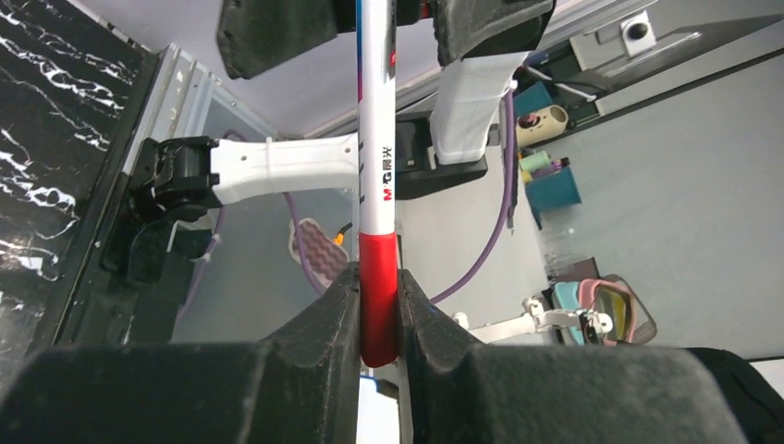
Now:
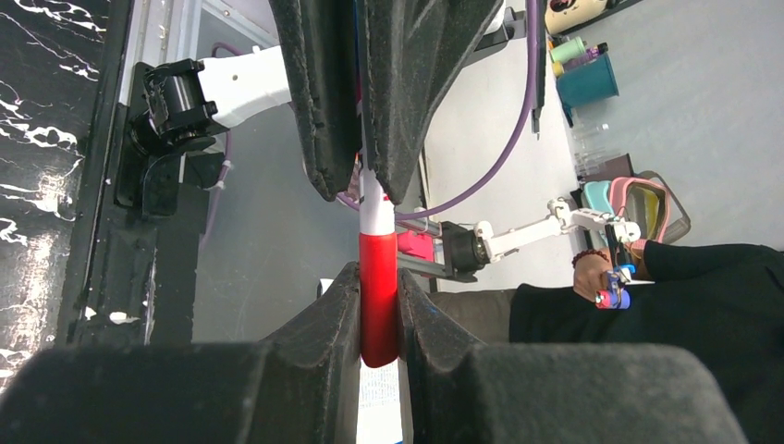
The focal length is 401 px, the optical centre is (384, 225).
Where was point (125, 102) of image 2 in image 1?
[128, 172]
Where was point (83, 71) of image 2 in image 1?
[95, 141]
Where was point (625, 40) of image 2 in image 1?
[584, 156]
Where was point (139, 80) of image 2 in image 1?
[147, 151]
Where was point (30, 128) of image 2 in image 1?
[33, 187]
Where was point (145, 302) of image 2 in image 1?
hidden
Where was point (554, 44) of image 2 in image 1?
[522, 155]
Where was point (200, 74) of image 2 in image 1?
[212, 150]
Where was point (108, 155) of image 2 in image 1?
[102, 219]
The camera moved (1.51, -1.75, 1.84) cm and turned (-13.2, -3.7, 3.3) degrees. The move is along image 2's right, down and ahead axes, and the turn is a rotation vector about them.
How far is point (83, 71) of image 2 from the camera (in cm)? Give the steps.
Match in image 1: (95, 141)
Lens distortion: small
Corrected for the turn = (95, 141) rotated by (13.2, 3.7, -3.3) degrees = (107, 61)
Parallax in x = 107 - 83 = 24 px
Pixels from centre = 107 - 384 = -277 px
Depth = (focal length * move right - pixels from centre * move ahead) / parallax = (401 * 1.51 - (-277) * 1.84) / 24 = (605.51 - (-509.68)) / 24 = 1115.19 / 24 = 46.5 cm
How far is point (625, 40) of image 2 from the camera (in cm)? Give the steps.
Match in image 1: (584, 156)
Lens distortion: small
Corrected for the turn = (584, 156) rotated by (13.2, 3.7, -3.3) degrees = (627, 36)
Parallax in y = 36 - 40 = -4 px, too small to triangulate
Estimated depth ~ 239.9 cm
